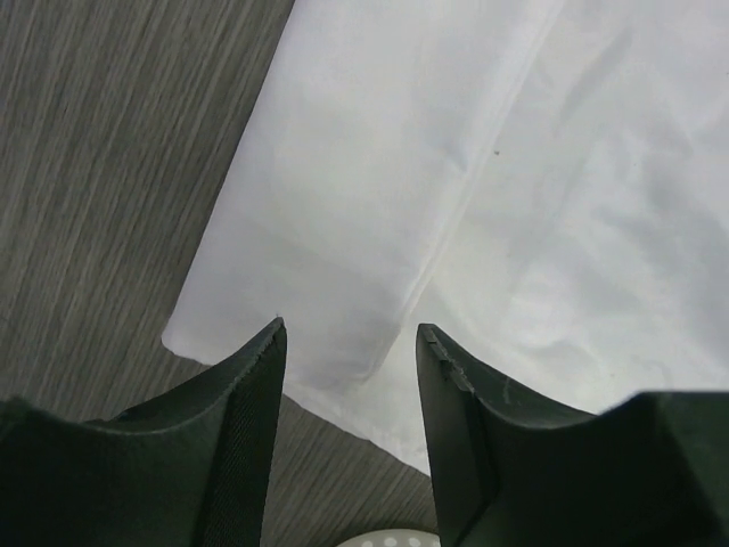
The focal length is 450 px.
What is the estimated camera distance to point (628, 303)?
19.0 centimetres

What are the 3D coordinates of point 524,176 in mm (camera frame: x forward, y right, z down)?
(175, 62, -39)

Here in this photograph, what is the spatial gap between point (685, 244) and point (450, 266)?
0.321 ft

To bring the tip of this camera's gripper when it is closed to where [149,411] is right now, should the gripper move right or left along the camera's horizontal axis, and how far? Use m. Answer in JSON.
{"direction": "left", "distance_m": 0.034}

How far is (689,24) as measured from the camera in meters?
0.161

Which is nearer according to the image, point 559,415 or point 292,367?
point 559,415

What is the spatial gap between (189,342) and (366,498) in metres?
0.116

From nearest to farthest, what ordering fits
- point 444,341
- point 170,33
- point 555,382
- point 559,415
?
point 559,415
point 444,341
point 170,33
point 555,382

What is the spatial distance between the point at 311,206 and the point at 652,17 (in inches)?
5.62

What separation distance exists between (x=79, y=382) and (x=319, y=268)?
0.126 m

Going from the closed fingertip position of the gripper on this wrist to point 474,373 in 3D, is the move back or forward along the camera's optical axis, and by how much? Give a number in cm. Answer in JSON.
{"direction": "back", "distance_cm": 5.1}

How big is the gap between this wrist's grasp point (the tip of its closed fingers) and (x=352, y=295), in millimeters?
38

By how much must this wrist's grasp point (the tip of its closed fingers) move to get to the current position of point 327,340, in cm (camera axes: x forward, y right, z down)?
(3.9, -1.3, 0.9)

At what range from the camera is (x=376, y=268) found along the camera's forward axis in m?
0.183

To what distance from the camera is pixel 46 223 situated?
184mm

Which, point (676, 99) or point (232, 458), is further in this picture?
point (676, 99)

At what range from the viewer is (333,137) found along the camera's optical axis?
17.2 centimetres

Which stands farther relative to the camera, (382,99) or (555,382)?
(555,382)

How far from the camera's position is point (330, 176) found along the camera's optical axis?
176 millimetres

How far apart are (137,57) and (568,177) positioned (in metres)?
0.172

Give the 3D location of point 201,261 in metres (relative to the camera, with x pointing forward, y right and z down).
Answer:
(0.187, -0.069, -0.006)

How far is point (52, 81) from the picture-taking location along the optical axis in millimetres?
169

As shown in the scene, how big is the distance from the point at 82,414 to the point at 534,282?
0.704ft

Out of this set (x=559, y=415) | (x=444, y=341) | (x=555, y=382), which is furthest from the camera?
(x=555, y=382)

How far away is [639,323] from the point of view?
0.193 metres

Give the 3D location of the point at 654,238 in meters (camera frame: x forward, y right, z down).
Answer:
(0.182, 0.119, -0.015)

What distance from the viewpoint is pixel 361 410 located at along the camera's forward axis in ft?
0.635
